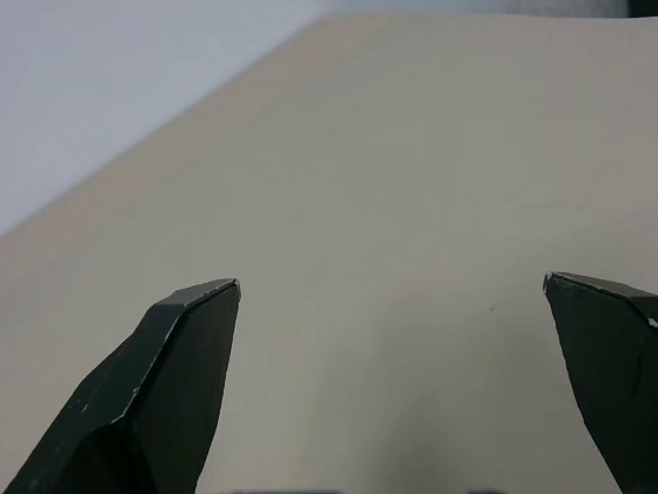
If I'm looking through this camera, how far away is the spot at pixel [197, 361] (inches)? approximately 3.0 in
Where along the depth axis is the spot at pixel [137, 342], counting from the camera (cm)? approximately 6.9 cm
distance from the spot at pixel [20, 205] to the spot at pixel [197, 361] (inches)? approximately 21.0 in
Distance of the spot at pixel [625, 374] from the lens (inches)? approximately 2.9 in
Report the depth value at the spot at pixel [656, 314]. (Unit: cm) approximately 7.1 cm
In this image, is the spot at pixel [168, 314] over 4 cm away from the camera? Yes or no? yes
